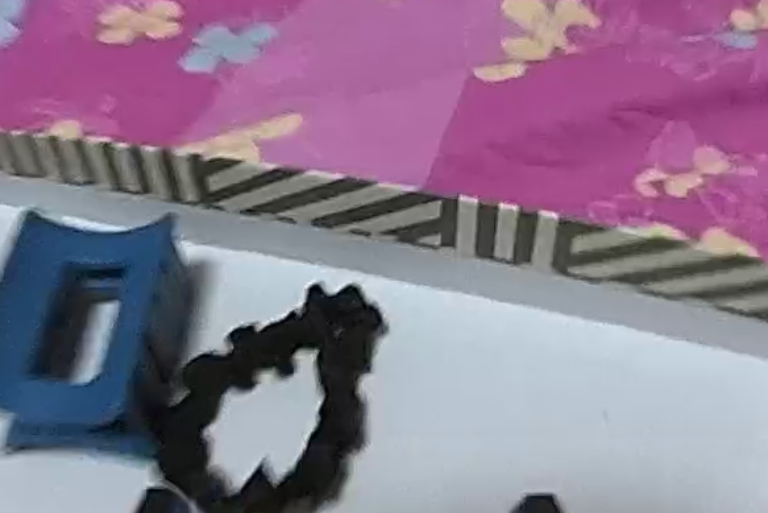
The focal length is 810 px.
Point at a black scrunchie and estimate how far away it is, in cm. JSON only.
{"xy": [337, 327], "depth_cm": 21.0}
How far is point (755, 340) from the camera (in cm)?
19.6
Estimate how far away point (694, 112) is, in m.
0.259
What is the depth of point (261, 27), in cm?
33.2
